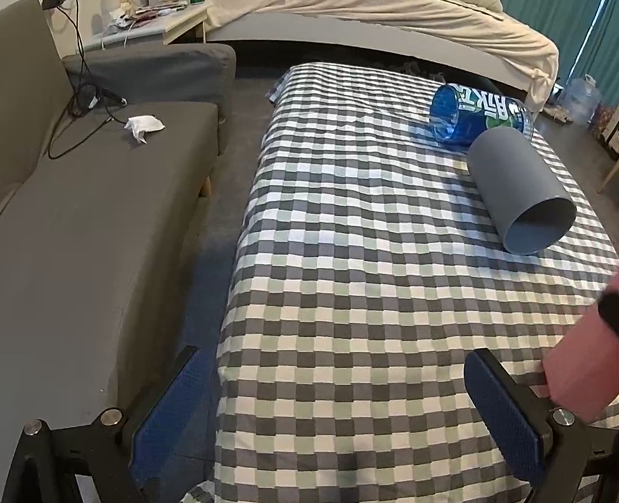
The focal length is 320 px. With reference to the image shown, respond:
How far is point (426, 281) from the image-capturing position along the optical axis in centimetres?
20.5

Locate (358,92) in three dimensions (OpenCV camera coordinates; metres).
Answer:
(0.059, -0.204, 0.370)

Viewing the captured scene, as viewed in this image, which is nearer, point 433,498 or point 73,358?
point 433,498

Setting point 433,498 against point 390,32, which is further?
point 390,32

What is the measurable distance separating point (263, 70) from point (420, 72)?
870 mm

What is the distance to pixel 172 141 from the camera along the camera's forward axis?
0.617 metres

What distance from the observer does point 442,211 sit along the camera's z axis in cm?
24.7

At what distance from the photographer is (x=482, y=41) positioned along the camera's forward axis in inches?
44.77

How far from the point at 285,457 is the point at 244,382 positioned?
0.147 feet

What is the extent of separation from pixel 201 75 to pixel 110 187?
38.0cm

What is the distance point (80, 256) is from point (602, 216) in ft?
6.577

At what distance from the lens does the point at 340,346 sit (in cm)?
17.4

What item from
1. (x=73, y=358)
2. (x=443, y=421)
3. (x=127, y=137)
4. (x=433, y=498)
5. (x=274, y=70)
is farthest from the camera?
(x=274, y=70)

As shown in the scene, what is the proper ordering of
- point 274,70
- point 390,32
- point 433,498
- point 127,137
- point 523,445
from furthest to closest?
point 274,70
point 390,32
point 127,137
point 433,498
point 523,445

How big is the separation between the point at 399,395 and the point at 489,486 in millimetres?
82

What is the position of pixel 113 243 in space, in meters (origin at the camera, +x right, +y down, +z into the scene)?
(-0.322, -0.016, 0.453)

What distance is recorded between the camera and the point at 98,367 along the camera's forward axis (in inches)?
13.34

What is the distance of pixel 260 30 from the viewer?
1.212 meters

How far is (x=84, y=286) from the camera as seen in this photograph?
0.402m

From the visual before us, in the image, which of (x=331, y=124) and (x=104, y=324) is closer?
(x=331, y=124)

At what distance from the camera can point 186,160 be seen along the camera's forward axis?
0.606m

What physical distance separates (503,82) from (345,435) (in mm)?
1813

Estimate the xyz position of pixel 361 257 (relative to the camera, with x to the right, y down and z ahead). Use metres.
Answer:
(0.035, 0.004, 0.212)
